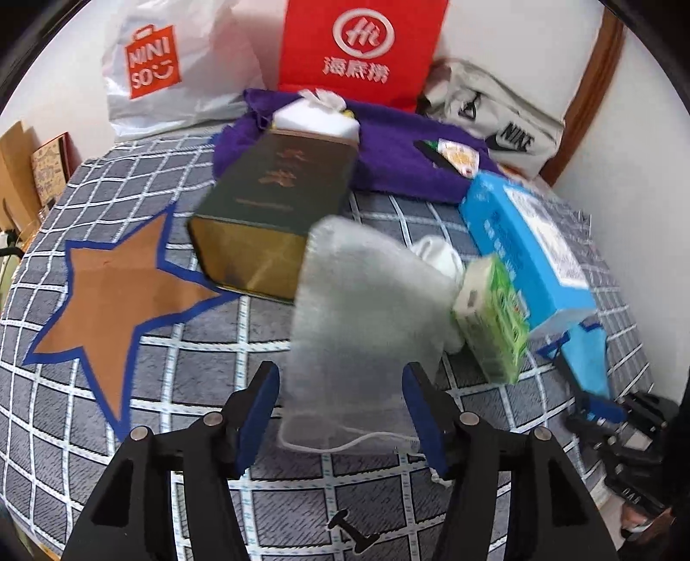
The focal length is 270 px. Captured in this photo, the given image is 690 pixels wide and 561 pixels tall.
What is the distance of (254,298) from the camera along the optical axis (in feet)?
0.532

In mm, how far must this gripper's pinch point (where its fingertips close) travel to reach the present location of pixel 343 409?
23

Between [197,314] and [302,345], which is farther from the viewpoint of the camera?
[197,314]

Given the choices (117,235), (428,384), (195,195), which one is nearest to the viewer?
(428,384)

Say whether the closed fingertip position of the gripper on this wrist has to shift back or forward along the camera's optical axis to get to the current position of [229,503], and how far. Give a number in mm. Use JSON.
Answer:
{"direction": "back", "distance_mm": 84}

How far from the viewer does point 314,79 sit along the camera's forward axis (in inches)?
11.57

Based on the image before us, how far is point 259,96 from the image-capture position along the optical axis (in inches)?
10.76

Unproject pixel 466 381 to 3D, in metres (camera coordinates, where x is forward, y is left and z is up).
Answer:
(0.156, -0.084, -0.054)

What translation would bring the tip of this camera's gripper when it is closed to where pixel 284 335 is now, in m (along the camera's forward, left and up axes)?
(0.022, 0.033, 0.014)

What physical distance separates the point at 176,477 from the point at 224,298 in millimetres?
113

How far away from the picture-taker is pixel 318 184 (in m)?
0.136

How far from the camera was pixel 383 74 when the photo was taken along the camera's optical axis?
28.8 centimetres

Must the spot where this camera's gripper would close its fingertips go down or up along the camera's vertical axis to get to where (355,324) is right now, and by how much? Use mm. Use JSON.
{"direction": "up", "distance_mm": 24}

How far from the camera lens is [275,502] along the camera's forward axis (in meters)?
0.101

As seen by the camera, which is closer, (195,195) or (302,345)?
(302,345)

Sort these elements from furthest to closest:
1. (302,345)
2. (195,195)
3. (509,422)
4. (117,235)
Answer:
(195,195) → (117,235) → (509,422) → (302,345)

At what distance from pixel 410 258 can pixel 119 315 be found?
0.612 ft

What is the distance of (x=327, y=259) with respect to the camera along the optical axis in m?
0.109

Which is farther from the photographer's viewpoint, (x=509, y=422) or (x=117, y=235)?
(x=117, y=235)

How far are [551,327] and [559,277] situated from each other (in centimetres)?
4.3

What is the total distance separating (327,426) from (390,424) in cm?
3.6

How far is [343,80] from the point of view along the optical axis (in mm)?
296

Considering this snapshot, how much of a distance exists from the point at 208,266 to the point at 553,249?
26.4cm

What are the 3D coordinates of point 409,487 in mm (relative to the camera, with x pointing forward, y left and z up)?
(116, -38, -104)

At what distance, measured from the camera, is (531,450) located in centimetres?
5.3

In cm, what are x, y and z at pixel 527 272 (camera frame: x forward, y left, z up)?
(16.6, -14.4, 2.1)

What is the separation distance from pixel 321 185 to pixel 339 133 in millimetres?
130
